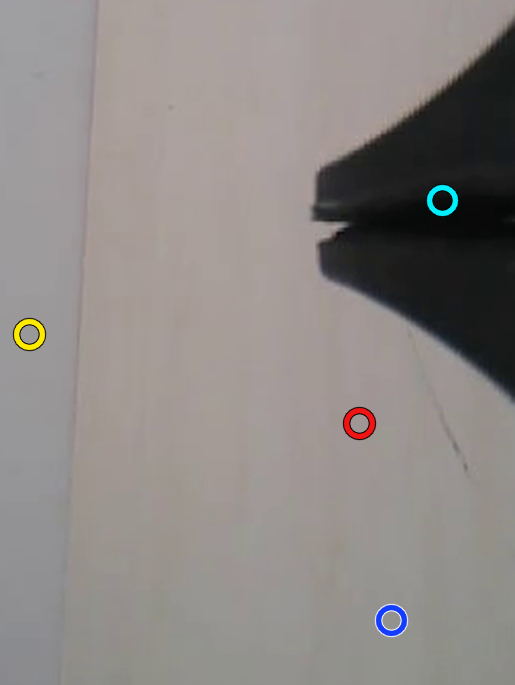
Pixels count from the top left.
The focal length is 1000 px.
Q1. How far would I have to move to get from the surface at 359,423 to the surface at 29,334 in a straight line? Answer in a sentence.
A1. A string stretched from the surface at 359,423 to the surface at 29,334 would measure 32.4 centimeters.

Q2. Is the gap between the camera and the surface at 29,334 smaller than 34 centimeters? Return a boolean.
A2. False

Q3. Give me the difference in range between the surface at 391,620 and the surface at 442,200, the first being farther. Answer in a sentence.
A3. The depth gap between the surface at 442,200 and the farther surface at 391,620 is 34.6 centimeters.

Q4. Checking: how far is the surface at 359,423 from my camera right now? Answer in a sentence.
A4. The scene depth at the surface at 359,423 is 45.8 centimeters.

